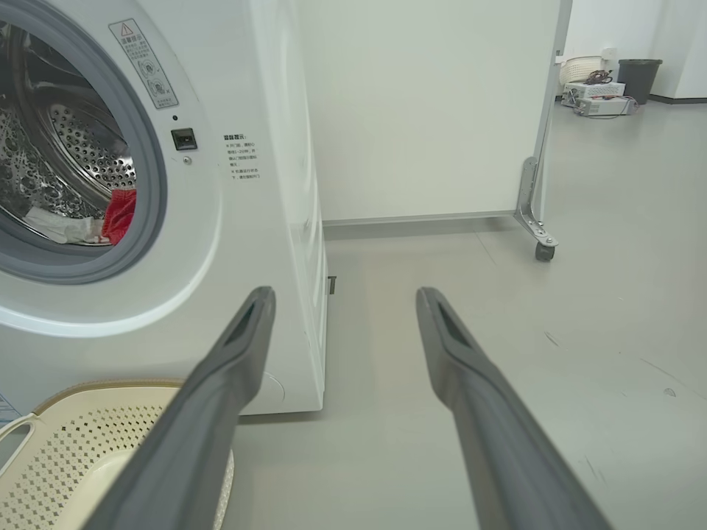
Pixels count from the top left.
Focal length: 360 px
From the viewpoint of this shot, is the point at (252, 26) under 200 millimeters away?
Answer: No
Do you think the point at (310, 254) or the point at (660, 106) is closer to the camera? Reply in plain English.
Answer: It's the point at (310, 254).
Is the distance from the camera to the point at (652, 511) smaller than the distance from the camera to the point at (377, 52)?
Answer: Yes
